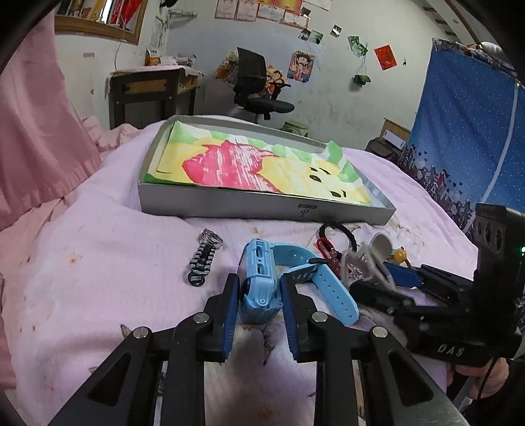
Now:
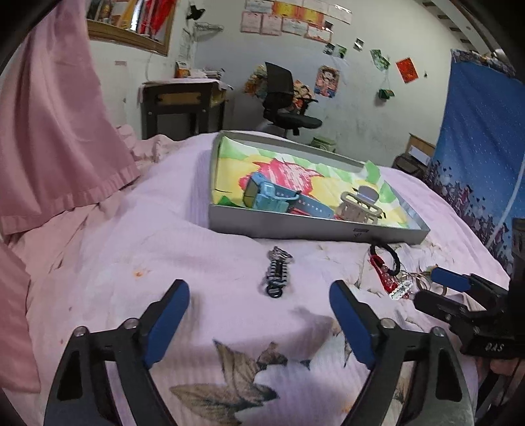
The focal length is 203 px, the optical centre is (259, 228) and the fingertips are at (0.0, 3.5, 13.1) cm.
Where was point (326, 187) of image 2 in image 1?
[278, 167]
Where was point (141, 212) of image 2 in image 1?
[83, 200]
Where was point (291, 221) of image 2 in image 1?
[224, 198]
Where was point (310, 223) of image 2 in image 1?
[244, 202]
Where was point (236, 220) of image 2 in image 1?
[167, 199]
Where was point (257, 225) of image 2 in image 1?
[189, 205]
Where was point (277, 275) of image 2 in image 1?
[201, 261]
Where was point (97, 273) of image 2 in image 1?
[42, 264]
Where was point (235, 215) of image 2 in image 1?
[165, 194]
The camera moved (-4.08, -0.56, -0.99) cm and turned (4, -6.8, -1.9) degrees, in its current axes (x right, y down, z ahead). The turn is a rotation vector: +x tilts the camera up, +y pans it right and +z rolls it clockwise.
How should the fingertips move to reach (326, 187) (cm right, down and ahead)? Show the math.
Same point in image 1: (278, 167)
Lens distortion: too large to triangulate
Depth ≈ 32.5 cm
Right of the camera ≈ 11.3 cm
Down from the camera ≈ -6.8 cm
From the fingertips = (right, down, depth) − fingertips = (11.3, -6.8, 32.5) − (0.0, 3.5, 13.1) = (11.3, -10.3, 19.4) cm
Would closing now pinch that exact spot? no
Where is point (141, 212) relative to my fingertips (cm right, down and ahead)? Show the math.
Same point in image 1: (83, 200)
Lens distortion: too large to triangulate
Depth ≈ 18.2 cm
Right of the camera ≈ -12.1 cm
Down from the camera ≈ -1.6 cm
From the fingertips = (right, down, depth) − fingertips = (-12.1, -1.6, 18.2) − (0.0, 3.5, 13.1) = (-12.1, -5.1, 5.1) cm
Would closing now pinch that exact spot? no
